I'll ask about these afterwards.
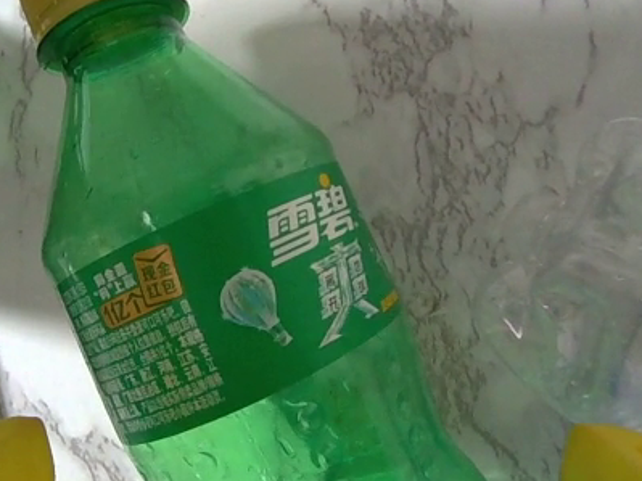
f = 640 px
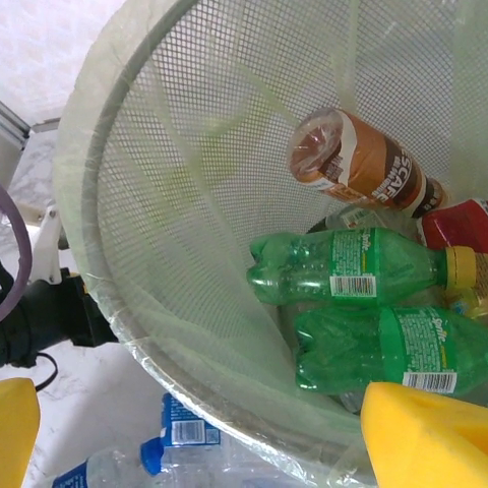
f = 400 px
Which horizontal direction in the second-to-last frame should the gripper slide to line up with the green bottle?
Left
